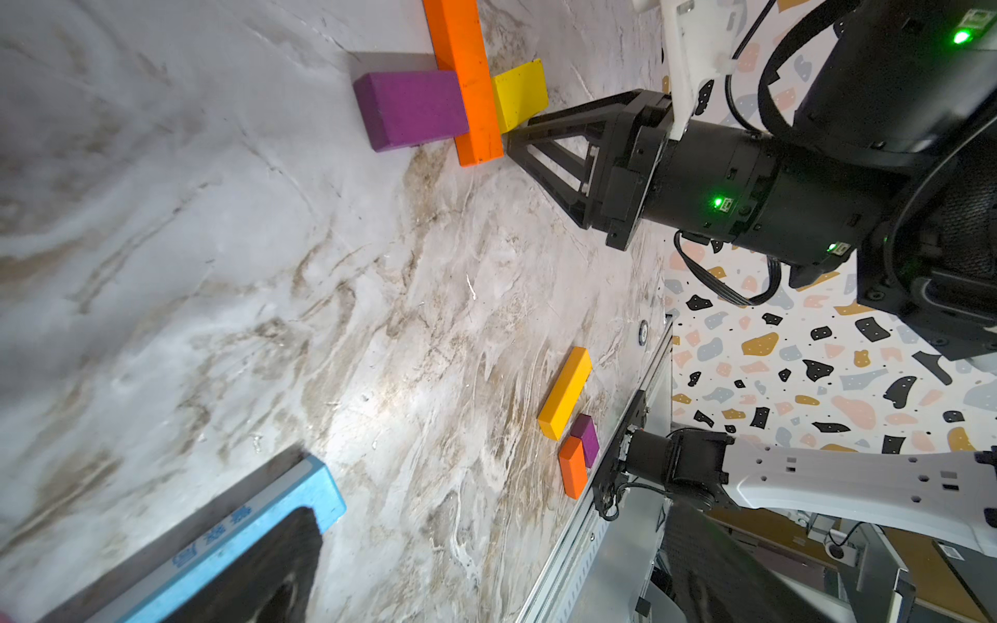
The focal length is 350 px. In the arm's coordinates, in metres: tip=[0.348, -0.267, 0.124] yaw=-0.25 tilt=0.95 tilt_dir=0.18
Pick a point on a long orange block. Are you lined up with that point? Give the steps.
Long orange block: pixel (573, 452)
Spot straight below the gripper: (307, 420)
Offset right in the picture ~ 0.258 m
Offset up in the picture ~ -0.112 m
Picture right, in the arm's axes = (cos(yaw), sin(yaw)) = (cos(-0.25), sin(-0.25)) = (0.969, -0.247)
Picture up, in the arm's axes = (-sin(yaw), cos(yaw)) = (0.247, 0.969)
Move = offset right * picture right + offset up * picture up = 0.258 * (0.969, -0.247) + (-0.112) * (0.247, 0.969) = (0.222, -0.172) m
Target = tip + move = (0.348, -0.267) + (0.222, -0.172) = (0.570, -0.439) m
Length of the move = sqrt(0.222**2 + (-0.172)**2) = 0.281 m
Lined up (within 0.02 m)? 0.281 >= 0.02, so no
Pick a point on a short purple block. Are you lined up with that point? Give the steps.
Short purple block: pixel (410, 102)
Spot straight below the gripper: (307, 420)
Offset right in the picture ~ 0.049 m
Offset up in the picture ~ 0.141 m
Picture right, in the arm's axes = (cos(yaw), sin(yaw)) = (cos(-0.25), sin(-0.25)) = (0.969, -0.247)
Picture up, in the arm's axes = (-sin(yaw), cos(yaw)) = (0.247, 0.969)
Move = offset right * picture right + offset up * picture up = 0.049 * (0.969, -0.247) + 0.141 * (0.247, 0.969) = (0.082, 0.125) m
Target = tip + move = (0.348, -0.267) + (0.082, 0.125) = (0.430, -0.142) m
Length of the move = sqrt(0.082**2 + 0.125**2) = 0.149 m
Lined up (within 0.02 m)? 0.149 >= 0.02, so no
